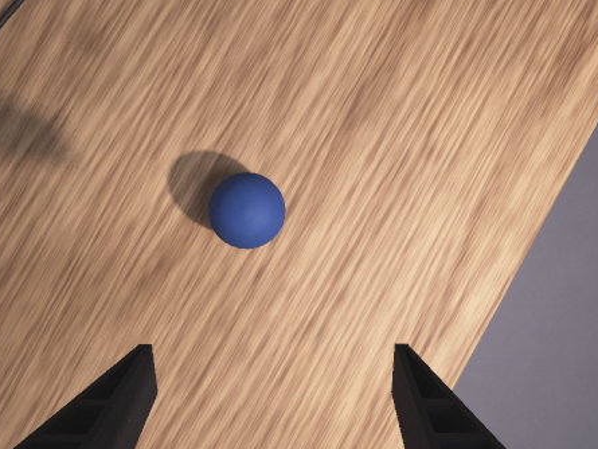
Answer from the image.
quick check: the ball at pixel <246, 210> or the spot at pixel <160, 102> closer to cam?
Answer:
the ball at pixel <246, 210>
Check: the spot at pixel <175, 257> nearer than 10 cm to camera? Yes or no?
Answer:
no
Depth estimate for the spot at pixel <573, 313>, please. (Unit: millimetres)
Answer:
~1077 mm
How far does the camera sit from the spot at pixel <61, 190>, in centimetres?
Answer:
~26.7 cm
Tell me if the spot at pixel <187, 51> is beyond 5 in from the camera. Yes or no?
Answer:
yes
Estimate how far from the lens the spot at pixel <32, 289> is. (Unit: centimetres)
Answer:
~26.8 cm
